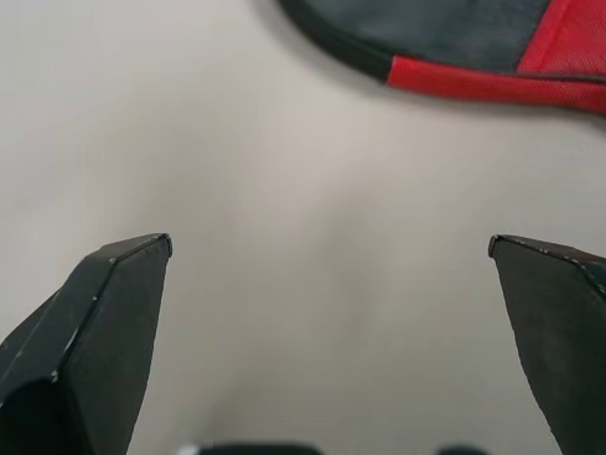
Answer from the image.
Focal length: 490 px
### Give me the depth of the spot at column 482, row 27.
19.1 cm.

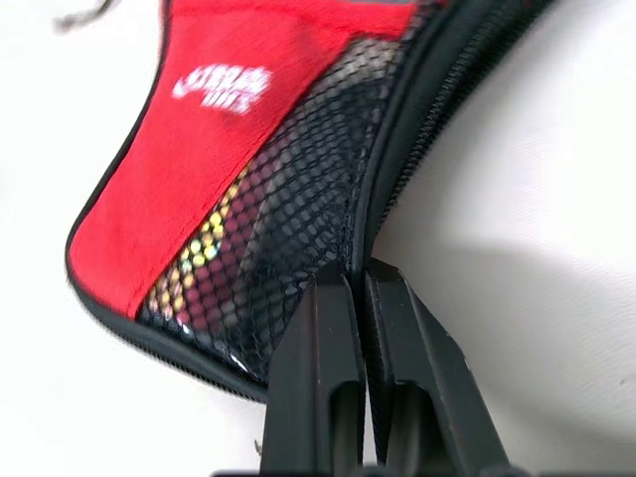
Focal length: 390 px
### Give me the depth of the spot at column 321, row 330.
6.8 cm.

